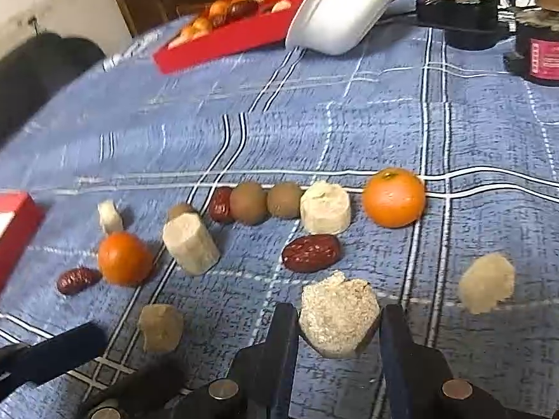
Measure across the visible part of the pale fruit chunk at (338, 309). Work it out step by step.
Real span ≈ 2.6 cm
Endpoints: (323, 356), (349, 278)
Apparent span = √((349 - 323)² + (356 - 278)²) = 82 px
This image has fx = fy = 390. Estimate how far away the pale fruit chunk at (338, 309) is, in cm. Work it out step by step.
Depth = focal length × real span / apparent span = 390 × 2.6 / 82 = 12.4 cm
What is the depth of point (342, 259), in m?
0.202
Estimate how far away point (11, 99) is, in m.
0.933
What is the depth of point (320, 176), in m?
0.253
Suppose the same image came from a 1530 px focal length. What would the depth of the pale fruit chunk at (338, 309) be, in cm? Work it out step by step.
Depth = focal length × real span / apparent span = 1530 × 2.6 / 82 = 48.5 cm
